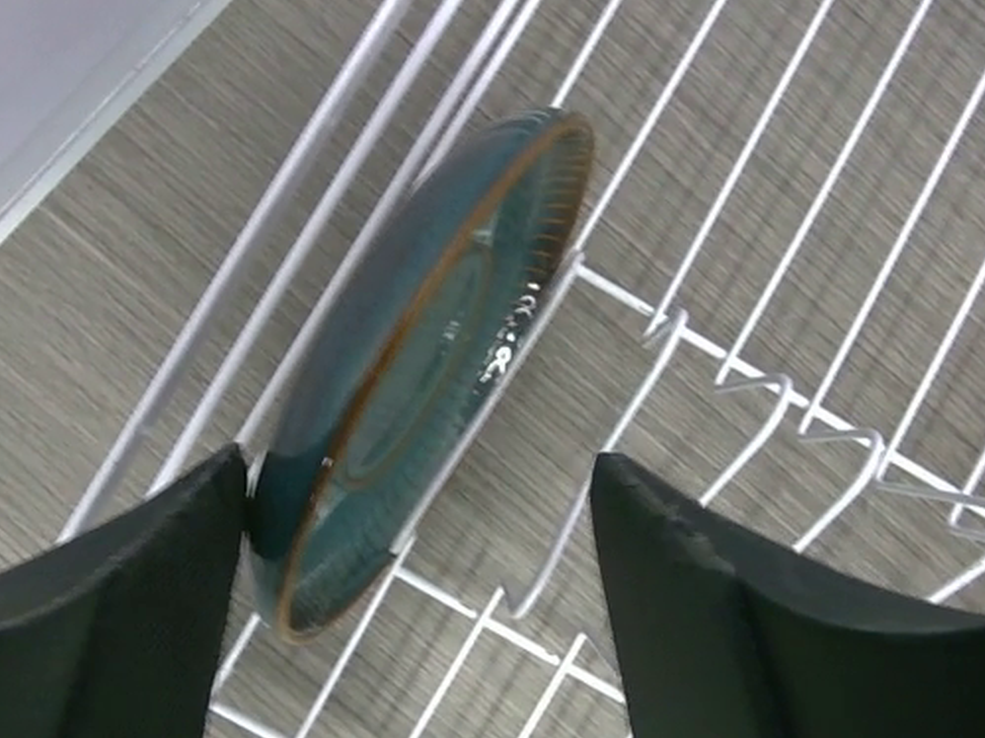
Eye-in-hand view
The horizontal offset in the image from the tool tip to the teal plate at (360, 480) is 2 centimeters left.
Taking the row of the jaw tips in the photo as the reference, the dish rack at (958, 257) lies above it.
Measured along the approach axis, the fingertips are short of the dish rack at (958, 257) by 12 centimeters.
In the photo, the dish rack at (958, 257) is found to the right of the gripper.
